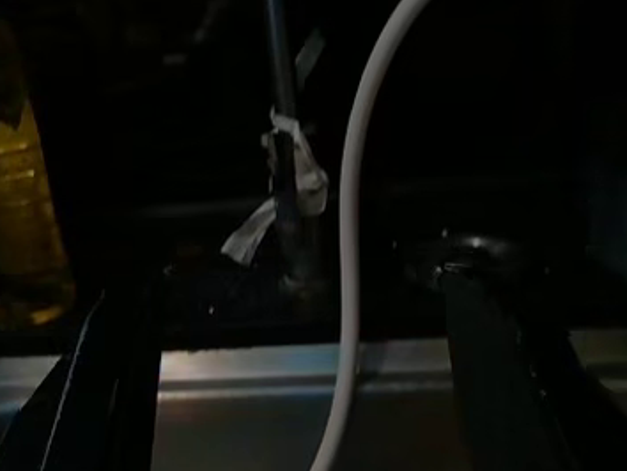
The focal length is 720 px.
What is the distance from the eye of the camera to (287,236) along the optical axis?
0.416 metres

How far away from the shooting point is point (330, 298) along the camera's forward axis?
0.469 meters

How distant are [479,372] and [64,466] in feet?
0.164

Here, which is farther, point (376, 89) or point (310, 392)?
point (310, 392)

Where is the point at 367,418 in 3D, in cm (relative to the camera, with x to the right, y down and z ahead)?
(3.0, 10.5, 42.6)

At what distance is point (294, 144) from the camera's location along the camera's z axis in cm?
42.1

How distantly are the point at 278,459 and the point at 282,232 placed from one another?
0.138 m

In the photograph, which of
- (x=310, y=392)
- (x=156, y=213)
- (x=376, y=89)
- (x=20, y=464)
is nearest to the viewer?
(x=20, y=464)

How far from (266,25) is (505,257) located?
213mm

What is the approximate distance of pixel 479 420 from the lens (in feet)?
0.291

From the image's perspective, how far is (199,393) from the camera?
0.431 m

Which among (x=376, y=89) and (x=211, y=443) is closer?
(x=376, y=89)

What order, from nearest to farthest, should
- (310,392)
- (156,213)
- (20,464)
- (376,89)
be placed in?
(20,464) < (376,89) < (310,392) < (156,213)

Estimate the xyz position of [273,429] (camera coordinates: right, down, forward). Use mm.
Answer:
(-25, 114, 432)

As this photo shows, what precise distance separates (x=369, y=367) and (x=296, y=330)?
51mm

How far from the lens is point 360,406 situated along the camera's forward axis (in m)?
0.425

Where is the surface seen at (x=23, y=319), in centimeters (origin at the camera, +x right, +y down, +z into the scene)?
(-20.3, 5.9, 48.5)

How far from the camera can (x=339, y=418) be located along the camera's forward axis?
41.9 cm

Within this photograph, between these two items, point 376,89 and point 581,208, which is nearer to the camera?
point 376,89

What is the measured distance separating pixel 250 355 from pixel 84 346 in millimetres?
363

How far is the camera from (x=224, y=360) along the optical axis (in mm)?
440

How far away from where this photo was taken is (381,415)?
0.424 meters

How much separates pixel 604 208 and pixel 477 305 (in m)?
0.391
